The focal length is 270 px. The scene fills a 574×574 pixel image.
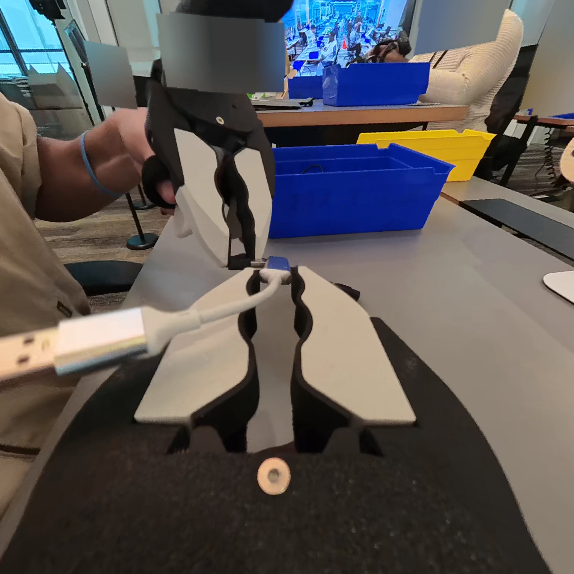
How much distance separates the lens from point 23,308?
0.790ft

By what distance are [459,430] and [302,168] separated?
57.8cm

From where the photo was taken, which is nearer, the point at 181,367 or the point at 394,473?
the point at 394,473

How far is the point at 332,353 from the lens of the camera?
0.263 feet

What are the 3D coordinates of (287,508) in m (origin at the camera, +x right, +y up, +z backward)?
(0.000, -0.038, -0.045)

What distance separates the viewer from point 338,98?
2.795ft

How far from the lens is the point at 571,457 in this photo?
0.18 metres

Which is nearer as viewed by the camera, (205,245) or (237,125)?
(205,245)

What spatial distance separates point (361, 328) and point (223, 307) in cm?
4.7

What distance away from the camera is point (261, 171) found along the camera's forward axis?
0.687 feet

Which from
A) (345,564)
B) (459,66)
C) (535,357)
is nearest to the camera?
(345,564)

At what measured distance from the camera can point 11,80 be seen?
11.218 feet

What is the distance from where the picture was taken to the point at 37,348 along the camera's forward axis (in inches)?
2.32

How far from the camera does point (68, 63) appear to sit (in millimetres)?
3435

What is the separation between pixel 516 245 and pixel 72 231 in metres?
2.91

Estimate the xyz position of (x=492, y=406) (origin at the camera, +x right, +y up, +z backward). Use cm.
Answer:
(15.8, -9.2, -21.1)

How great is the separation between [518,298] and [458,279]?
0.205 feet

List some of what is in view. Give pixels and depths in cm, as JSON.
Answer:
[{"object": "black mat", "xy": [527, 221], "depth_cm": 49.7}, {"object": "blue bin", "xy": [355, 197], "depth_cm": 41.3}, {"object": "yellow bin", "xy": [441, 149], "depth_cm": 63.8}]
